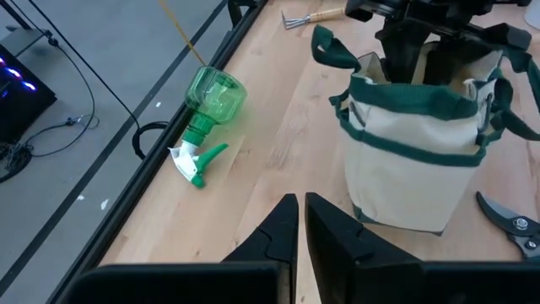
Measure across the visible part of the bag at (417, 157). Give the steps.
Actual size ≈ 18.9 cm
Endpoints: (410, 229), (430, 43)
Size in the image = √((430 - 410)² + (229 - 43)²) = 187 px
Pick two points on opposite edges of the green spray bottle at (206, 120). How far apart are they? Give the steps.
Actual size ≈ 16.3 cm
Endpoints: (185, 176), (224, 73)
Size in the image = √((224 - 185)² + (176 - 73)²) = 110 px
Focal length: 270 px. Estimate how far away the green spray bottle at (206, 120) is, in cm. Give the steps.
Depth = focal length · actual size / size in the image = 270 · 16.3 / 110 = 40.0 cm
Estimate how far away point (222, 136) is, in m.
0.442
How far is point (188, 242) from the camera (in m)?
0.351
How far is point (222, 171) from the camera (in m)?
0.404
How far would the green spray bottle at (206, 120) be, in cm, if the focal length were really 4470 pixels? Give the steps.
Depth = focal length · actual size / size in the image = 4470 · 16.3 / 110 = 662.4 cm
